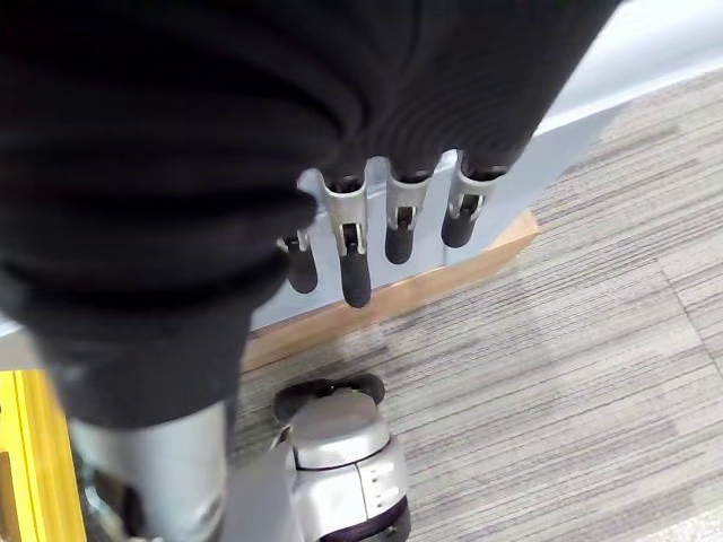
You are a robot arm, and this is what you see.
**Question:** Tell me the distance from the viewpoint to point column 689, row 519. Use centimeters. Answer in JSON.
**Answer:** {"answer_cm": 50.8}

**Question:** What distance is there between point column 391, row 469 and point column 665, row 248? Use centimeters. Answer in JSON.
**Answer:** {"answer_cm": 60.2}

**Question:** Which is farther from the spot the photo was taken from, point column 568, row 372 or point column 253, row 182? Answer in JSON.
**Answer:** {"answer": "point column 568, row 372"}

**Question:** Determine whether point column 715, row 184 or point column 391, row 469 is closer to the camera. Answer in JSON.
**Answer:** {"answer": "point column 391, row 469"}

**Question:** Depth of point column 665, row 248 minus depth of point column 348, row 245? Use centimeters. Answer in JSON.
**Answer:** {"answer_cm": 42.0}

